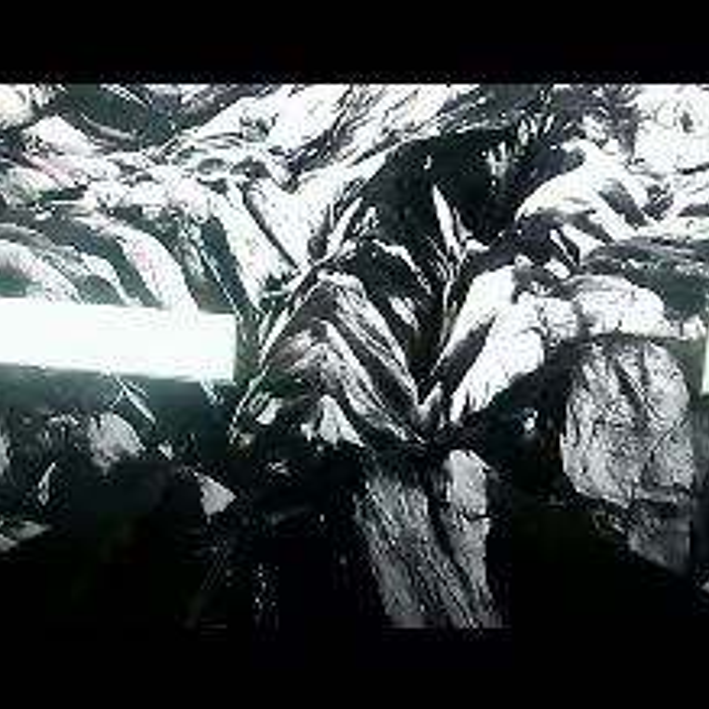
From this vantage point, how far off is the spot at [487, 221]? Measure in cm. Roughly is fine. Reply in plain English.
The camera sees the spot at [487, 221] at a depth of 34 centimetres.
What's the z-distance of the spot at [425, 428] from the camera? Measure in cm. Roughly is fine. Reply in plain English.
The spot at [425, 428] is at a depth of 36 centimetres.
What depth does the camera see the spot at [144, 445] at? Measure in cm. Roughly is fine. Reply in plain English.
The spot at [144, 445] is at a depth of 37 centimetres.
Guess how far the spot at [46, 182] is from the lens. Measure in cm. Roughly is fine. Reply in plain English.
The distance between the lens and the spot at [46, 182] is 35 centimetres.
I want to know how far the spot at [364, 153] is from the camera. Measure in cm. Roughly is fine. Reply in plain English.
The camera sees the spot at [364, 153] at a depth of 34 centimetres.
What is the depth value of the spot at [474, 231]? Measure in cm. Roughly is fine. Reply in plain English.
The camera is separated from the spot at [474, 231] by 34 centimetres.
